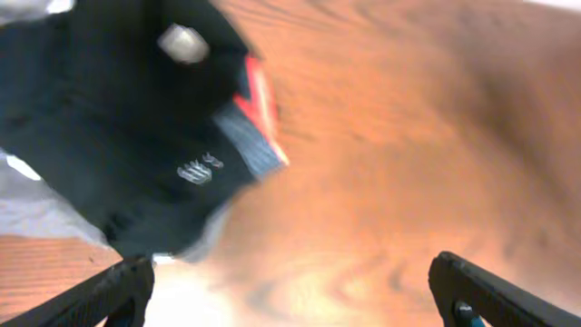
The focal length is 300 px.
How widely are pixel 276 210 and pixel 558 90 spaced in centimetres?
68.9

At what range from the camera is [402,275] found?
449 mm

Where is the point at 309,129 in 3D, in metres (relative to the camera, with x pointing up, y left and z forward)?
(0.054, -0.026, 0.459)

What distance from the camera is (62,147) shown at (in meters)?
0.234

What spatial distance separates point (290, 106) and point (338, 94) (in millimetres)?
86

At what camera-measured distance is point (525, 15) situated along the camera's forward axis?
0.666 meters

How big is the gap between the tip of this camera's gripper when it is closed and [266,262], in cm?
32.2

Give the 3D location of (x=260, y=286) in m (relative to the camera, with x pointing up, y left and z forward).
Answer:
(-0.163, 0.042, 0.391)

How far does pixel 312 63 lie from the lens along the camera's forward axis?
0.487 m

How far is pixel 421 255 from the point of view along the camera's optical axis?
18.30 inches

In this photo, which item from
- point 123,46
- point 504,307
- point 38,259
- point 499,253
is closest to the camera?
point 504,307

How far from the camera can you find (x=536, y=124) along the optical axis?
23.63 inches

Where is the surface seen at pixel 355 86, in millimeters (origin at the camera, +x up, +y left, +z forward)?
(131, -107, 500)

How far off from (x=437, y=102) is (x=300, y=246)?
36.6 cm

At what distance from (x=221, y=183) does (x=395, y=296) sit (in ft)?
1.058

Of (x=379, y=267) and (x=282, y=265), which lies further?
(x=379, y=267)

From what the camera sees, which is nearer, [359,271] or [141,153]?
[141,153]

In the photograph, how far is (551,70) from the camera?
65.1cm

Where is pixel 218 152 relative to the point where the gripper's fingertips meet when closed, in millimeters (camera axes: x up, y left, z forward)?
(45, 71, 192)

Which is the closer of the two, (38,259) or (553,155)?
(38,259)

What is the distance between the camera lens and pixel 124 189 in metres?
0.245

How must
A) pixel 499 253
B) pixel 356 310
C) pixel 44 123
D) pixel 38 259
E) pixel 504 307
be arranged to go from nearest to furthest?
pixel 504 307, pixel 44 123, pixel 38 259, pixel 356 310, pixel 499 253

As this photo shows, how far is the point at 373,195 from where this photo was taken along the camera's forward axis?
465 mm

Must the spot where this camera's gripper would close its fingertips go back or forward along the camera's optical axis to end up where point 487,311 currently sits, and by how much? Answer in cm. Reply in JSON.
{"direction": "back", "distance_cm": 2.6}

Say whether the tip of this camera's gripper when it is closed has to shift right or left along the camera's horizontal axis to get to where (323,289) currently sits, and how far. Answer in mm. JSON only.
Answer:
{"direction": "right", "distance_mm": 45}

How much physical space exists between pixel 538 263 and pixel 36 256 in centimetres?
76.4
